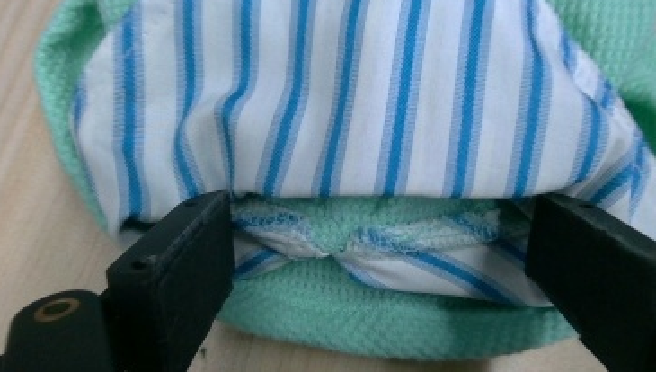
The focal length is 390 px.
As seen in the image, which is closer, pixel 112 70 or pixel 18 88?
pixel 112 70

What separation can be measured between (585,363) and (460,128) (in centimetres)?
7.6

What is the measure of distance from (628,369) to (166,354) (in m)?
0.07

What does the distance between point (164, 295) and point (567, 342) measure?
0.10m

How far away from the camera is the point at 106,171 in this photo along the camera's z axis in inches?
3.49

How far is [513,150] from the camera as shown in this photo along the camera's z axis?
79mm

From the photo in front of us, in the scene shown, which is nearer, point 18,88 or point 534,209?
point 534,209

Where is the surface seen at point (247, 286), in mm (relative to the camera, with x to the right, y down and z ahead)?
(-19, 24, 94)

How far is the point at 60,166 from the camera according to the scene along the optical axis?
11.4 cm

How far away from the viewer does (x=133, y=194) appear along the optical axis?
0.09 metres

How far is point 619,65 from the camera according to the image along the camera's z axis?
8.6cm

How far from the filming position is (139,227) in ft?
0.30

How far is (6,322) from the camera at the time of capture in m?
0.10

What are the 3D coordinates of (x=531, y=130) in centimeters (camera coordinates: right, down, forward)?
(4.2, -1.2, 7.8)

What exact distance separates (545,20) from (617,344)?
67 mm

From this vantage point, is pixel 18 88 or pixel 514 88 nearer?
pixel 514 88

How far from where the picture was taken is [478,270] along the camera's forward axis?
0.290 ft

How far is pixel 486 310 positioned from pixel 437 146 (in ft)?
0.14

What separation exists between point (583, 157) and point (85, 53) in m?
0.12

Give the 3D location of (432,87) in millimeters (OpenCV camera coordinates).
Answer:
(22, -21, 81)

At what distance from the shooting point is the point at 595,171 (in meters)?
0.08
